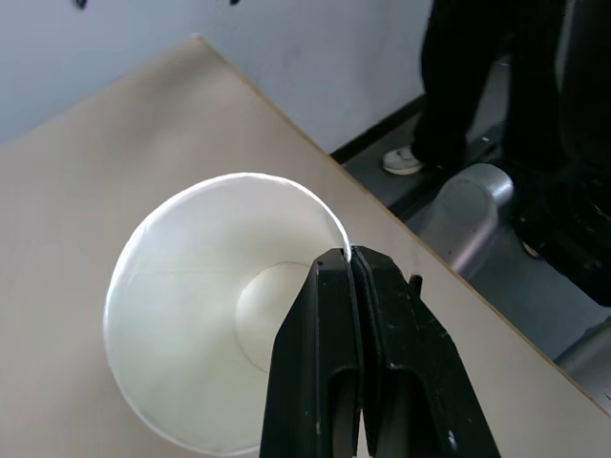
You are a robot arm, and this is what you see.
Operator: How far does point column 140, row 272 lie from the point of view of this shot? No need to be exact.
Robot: 0.11 m
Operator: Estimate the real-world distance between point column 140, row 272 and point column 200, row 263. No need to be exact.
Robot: 0.03 m
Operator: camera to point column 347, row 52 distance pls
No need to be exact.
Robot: 0.93 m
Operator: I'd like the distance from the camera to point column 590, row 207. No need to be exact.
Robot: 0.31 m
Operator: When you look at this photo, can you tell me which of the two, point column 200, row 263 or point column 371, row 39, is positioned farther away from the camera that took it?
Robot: Point column 371, row 39
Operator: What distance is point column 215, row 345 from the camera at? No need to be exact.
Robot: 0.14 m
